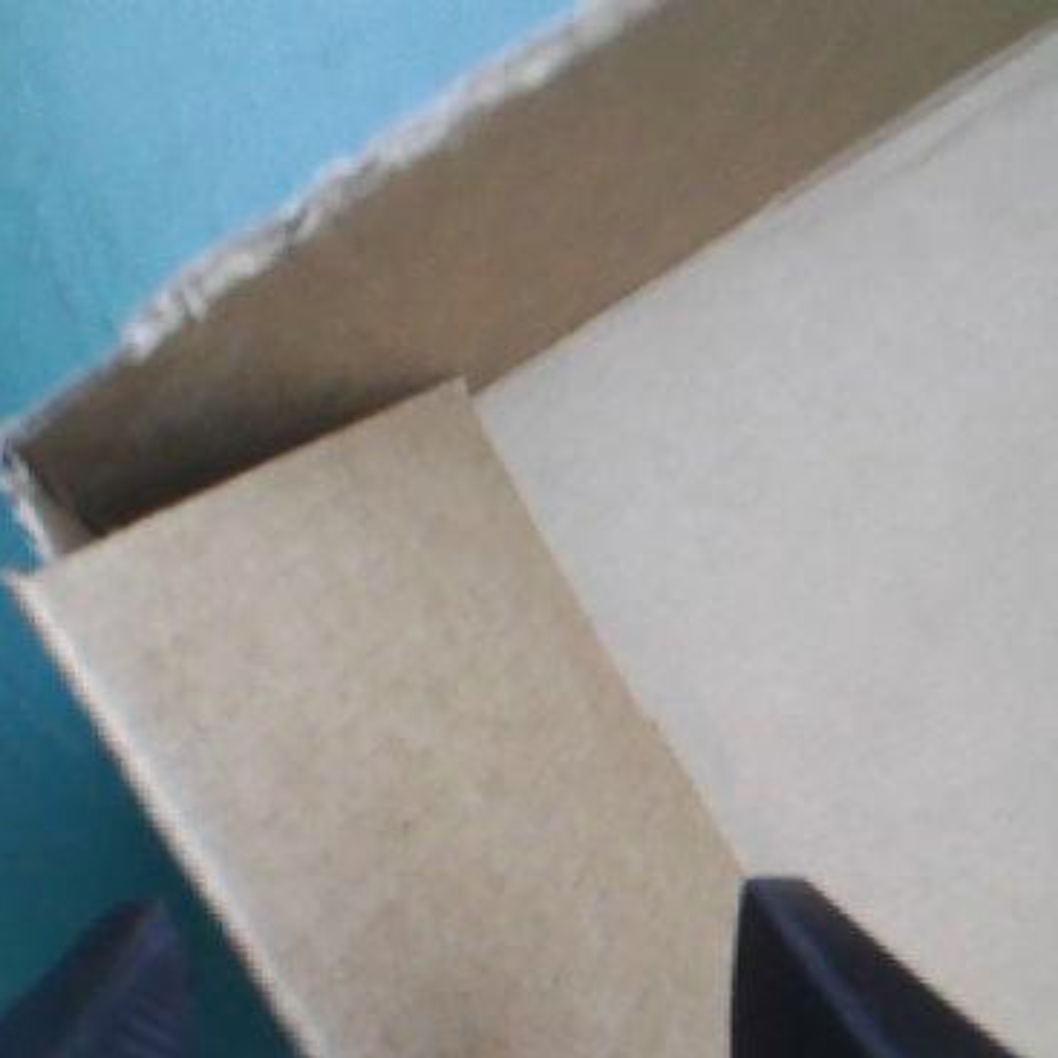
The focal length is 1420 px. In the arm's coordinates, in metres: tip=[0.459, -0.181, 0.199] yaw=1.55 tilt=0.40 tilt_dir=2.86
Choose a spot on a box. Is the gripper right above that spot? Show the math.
Box: at (794, 439)
Spot straight below the gripper: (379, 825)
Offset right in the picture: about 0.073 m
Offset up in the picture: about 0.064 m
Picture right, in the arm's axes = (cos(yaw), sin(yaw)) = (cos(1.55), sin(1.55)) = (0.021, 1.000)
Picture up, in the arm's axes = (-sin(yaw), cos(yaw)) = (-1.000, 0.021)
Move = offset right * picture right + offset up * picture up = 0.073 * (0.021, 1.000) + 0.064 * (-1.000, 0.021) = (-0.062, 0.074) m
New position = tip + move = (0.459, -0.181) + (-0.062, 0.074) = (0.397, -0.107) m
Distance to move = sqrt((-0.062)^2 + 0.074^2) = 0.097 m
Lined up (within 0.02 m)? 0.097 >= 0.02, so no
